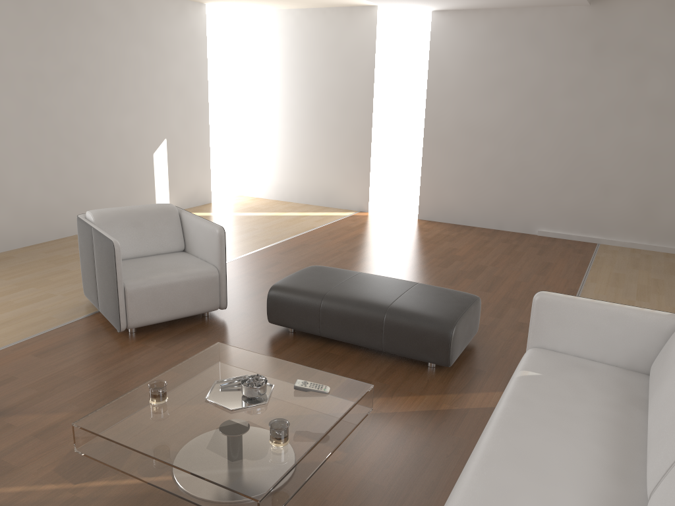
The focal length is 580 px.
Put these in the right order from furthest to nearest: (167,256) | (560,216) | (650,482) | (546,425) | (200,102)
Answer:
1. (200,102)
2. (560,216)
3. (167,256)
4. (546,425)
5. (650,482)

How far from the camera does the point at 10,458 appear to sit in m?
2.56

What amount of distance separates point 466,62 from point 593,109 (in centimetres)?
152

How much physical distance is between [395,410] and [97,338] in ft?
6.60

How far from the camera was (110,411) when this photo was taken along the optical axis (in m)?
2.40

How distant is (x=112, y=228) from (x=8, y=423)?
5.45 feet

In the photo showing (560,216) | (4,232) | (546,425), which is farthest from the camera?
(560,216)

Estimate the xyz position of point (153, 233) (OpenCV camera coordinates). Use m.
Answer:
(-1.36, -0.14, 4.32)

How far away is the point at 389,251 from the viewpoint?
19.7 ft

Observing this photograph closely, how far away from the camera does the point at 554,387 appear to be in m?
2.53

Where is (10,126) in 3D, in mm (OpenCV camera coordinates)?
(-3058, -1186, 5462)

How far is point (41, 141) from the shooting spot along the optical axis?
5.77 m

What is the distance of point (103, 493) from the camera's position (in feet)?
7.74

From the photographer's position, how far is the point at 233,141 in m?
8.65

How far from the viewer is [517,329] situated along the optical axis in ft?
13.5

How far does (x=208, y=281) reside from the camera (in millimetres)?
4020

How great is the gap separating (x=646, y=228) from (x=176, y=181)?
559 centimetres

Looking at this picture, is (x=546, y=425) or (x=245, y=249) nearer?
(x=546, y=425)

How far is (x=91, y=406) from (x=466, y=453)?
188cm

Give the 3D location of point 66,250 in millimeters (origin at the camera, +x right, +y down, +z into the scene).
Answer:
(-2647, -29, 5718)

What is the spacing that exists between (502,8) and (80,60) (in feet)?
15.0

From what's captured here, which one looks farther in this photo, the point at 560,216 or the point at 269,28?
the point at 269,28

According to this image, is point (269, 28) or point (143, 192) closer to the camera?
point (143, 192)
